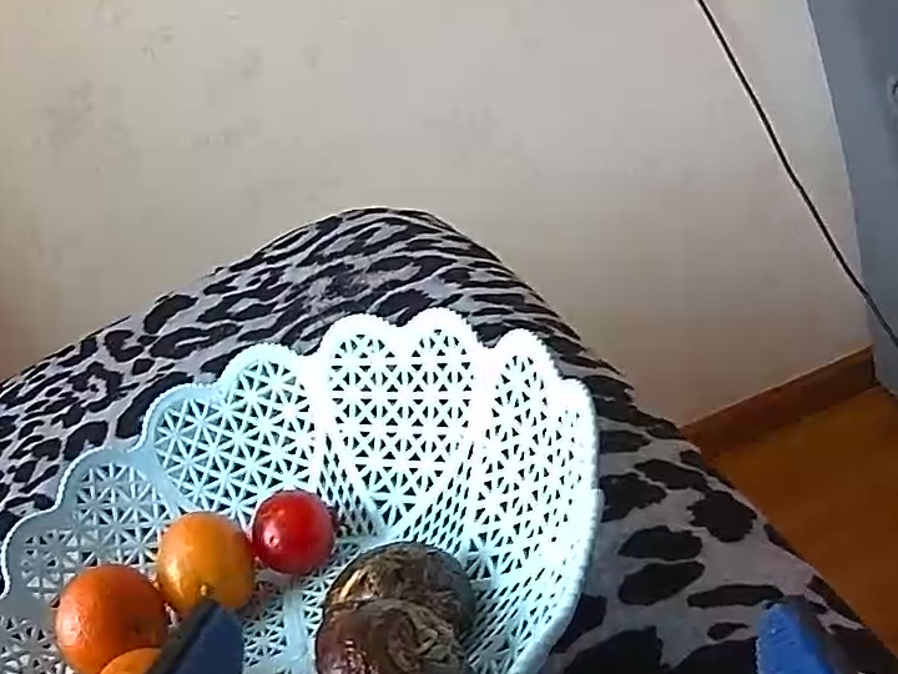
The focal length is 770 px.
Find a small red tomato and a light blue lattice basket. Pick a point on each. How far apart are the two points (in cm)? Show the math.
Small red tomato: at (289, 526), depth ≈ 24.7 cm
Light blue lattice basket: at (435, 436), depth ≈ 26.1 cm
Offset in the image plane ≈ 5.6 cm
Depth offset = 26.1 - 24.7 = 1.4 cm
Distance = sqrt(offset in the image plane^2 + depth offset^2) = sqrt(5.6^2 + 1.4^2) = 5.8 cm
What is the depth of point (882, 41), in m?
0.921
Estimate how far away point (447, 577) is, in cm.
20.9
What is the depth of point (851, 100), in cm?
102.2
